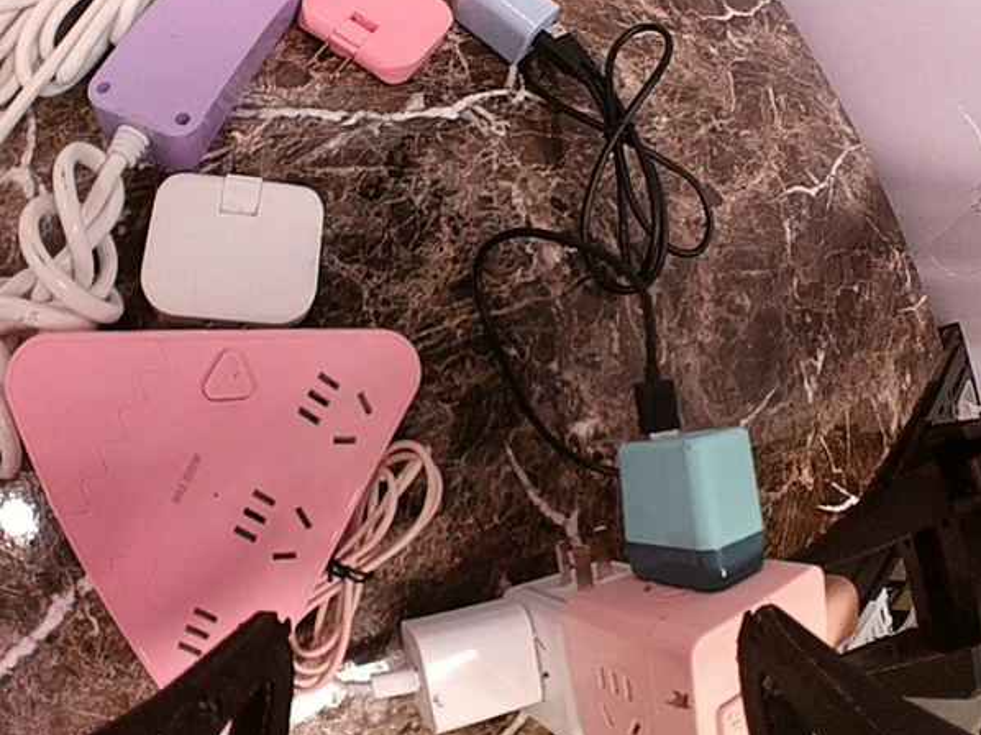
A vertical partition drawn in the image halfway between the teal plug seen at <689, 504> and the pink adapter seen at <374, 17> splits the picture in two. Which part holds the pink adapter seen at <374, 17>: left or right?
Left.
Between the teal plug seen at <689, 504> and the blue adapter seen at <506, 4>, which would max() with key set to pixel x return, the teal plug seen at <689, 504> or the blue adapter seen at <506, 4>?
The teal plug.
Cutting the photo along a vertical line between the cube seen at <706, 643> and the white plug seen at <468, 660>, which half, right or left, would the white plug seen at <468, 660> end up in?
Left.
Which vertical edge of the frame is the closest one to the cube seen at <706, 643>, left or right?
Right.
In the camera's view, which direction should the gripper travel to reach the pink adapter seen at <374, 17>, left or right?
Left.
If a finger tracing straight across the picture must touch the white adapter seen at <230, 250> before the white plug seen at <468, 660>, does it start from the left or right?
Left.
